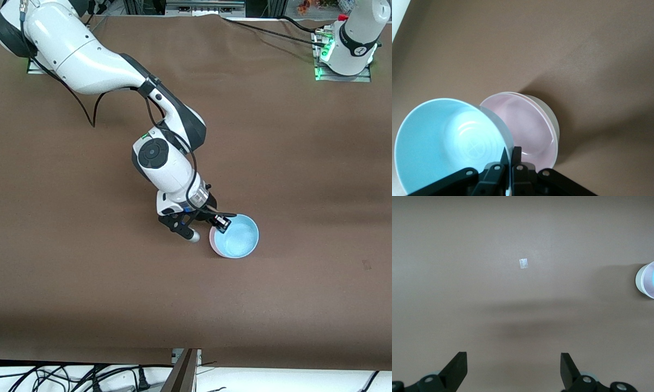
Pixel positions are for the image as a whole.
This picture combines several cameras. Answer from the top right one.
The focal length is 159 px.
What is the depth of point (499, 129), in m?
0.133
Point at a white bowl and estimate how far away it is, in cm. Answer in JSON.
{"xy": [549, 114], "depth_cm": 20.0}
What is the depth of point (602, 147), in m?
0.196
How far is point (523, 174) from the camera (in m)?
0.108
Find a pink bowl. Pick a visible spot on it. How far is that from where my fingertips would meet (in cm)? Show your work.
Where the fingertips would meet: at (513, 156), depth ≈ 16.4 cm
Pink bowl: at (531, 122), depth ≈ 22.9 cm
Forward = object depth - fingertip depth = 22.9 - 16.4 = 6.5 cm
Right of the fingertips ≈ 2.1 cm
Down from the fingertips ≈ -2.5 cm
Total distance = √(forward² + right² + down²) = √(6.5² + 2.1² + (-2.5)²) = 7.3 cm
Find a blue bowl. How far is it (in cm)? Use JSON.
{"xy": [449, 143], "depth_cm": 18.1}
